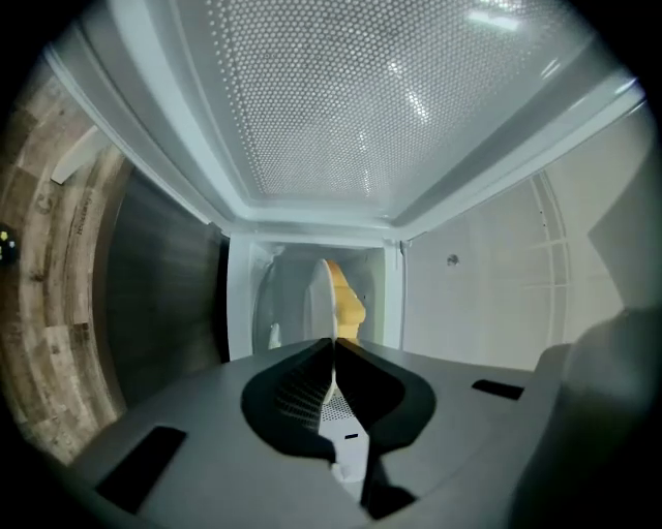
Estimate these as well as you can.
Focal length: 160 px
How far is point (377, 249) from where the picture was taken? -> 232 mm
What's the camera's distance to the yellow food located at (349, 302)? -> 116 mm
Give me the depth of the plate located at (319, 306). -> 125 mm
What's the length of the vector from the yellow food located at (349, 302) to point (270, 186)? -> 108 mm
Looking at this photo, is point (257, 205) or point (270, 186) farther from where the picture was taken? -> point (257, 205)
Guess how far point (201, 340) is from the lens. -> 140 mm
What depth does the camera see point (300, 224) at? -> 153 mm
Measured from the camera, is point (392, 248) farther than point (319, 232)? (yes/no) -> yes
